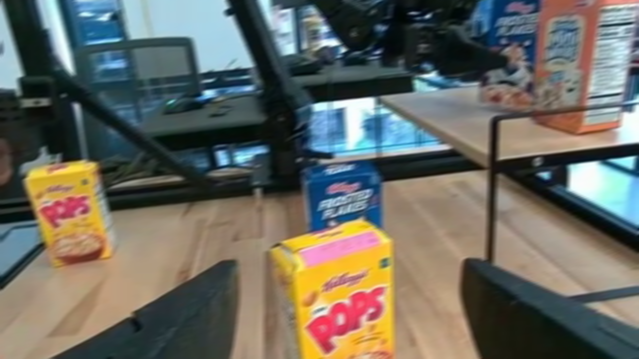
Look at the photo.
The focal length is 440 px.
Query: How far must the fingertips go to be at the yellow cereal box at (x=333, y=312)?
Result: 18.4 cm.
